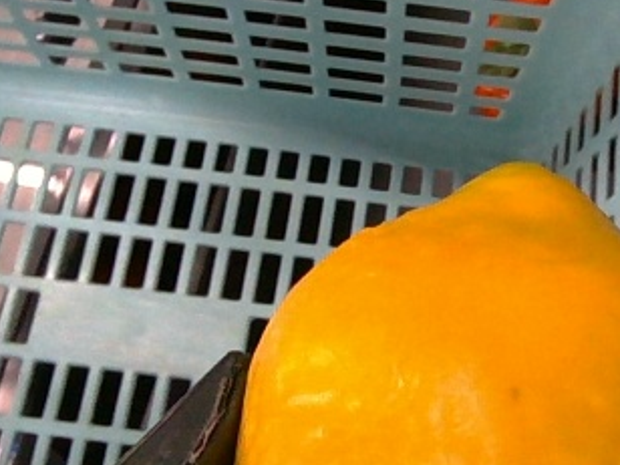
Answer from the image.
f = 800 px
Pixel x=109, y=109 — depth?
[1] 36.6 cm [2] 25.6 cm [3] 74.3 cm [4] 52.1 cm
[1] 36.6 cm
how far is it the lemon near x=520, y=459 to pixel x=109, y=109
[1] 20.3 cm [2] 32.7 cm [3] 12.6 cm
[2] 32.7 cm
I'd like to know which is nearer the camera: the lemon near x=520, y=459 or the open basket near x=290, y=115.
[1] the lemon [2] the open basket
[1] the lemon
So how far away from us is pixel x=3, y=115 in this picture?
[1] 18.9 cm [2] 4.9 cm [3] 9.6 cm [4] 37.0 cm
[4] 37.0 cm
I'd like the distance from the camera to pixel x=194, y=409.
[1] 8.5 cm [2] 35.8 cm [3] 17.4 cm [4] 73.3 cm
[1] 8.5 cm
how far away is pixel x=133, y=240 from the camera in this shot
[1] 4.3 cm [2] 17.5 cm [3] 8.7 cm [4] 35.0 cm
[4] 35.0 cm
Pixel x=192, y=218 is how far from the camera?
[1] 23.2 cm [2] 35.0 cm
[2] 35.0 cm
